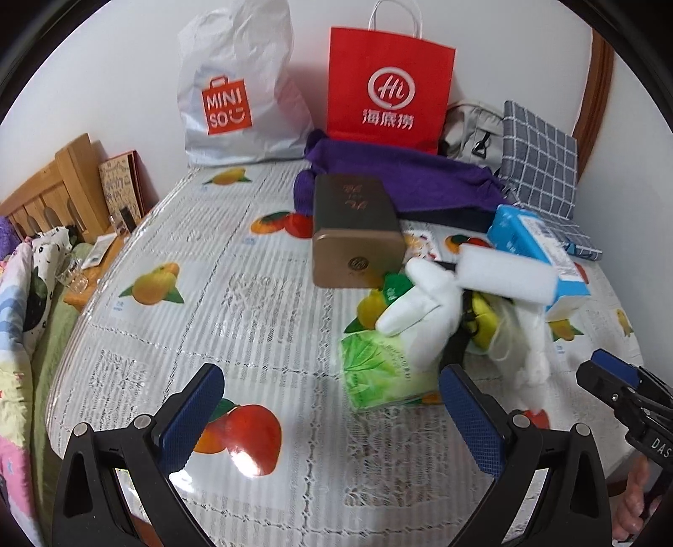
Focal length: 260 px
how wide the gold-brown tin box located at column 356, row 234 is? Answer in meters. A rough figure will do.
Looks like 0.08 meters.
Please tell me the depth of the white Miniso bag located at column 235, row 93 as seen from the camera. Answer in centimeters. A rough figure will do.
Close to 29 centimeters.
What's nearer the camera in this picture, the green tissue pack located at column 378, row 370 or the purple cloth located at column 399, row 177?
The green tissue pack, by the look of it.
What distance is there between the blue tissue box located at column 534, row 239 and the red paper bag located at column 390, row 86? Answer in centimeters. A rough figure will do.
That's roughly 35 centimeters.
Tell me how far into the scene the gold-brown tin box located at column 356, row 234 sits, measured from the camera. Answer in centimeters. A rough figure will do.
Roughly 21 centimeters from the viewpoint.
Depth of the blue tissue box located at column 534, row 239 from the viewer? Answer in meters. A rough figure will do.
About 0.24 meters from the camera.
